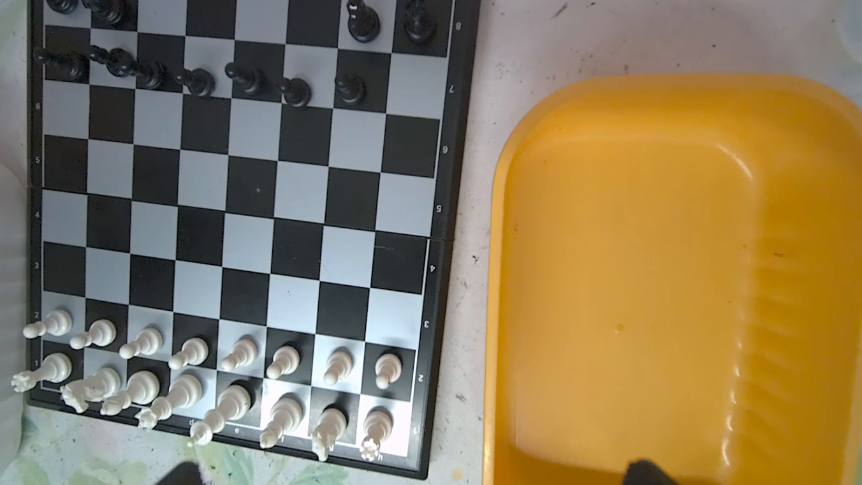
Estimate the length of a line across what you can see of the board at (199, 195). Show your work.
Actual size ≈ 27.8 cm
Opposite edges: (29, 177), (454, 223)
Apparent size = √((454 − 29)² + (223 − 177)²) = 427 px
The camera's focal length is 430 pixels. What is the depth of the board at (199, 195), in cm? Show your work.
Distance from the camera = focal length × actual size ÷ apparent size = 430 × 27.8 ÷ 427 = 28.0 cm
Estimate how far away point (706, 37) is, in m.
0.24
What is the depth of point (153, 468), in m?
0.31
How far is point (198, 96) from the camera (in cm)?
26.1
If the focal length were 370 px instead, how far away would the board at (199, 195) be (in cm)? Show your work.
Distance from the camera = focal length × actual size ÷ apparent size = 370 × 27.8 ÷ 427 = 24.1 cm
